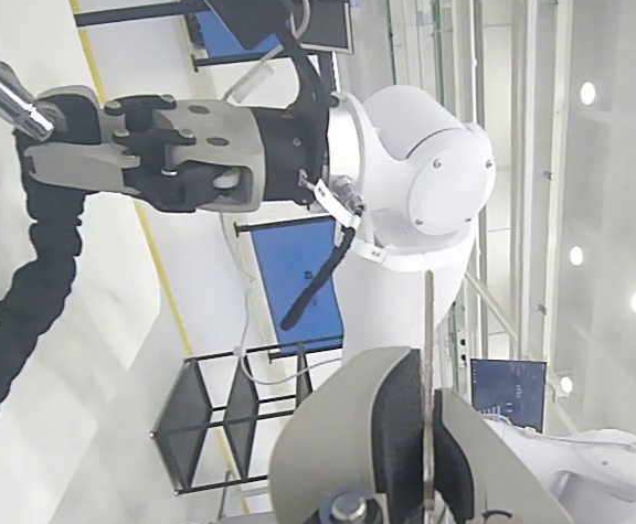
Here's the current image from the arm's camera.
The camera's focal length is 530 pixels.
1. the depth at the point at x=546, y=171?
about 17.3 feet
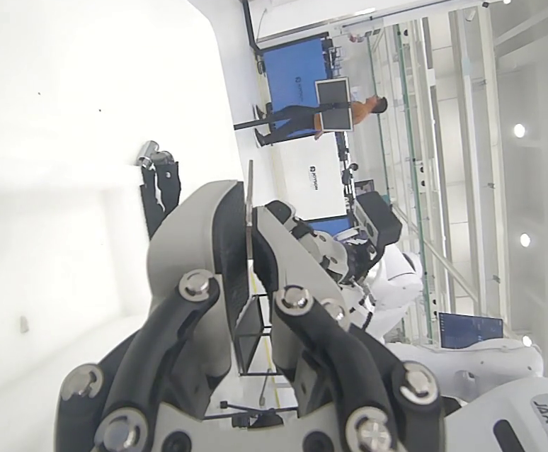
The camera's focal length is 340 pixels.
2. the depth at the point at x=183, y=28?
about 1.9 feet
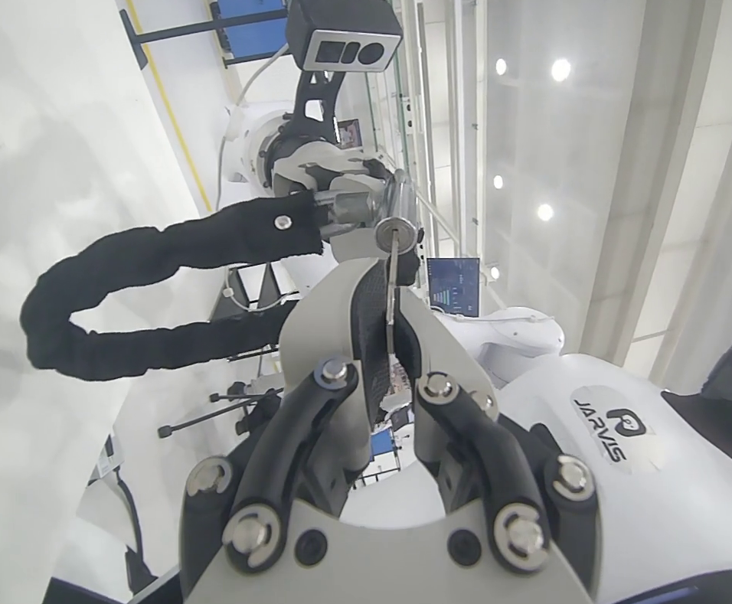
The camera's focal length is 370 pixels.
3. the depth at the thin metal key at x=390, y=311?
about 0.4 feet
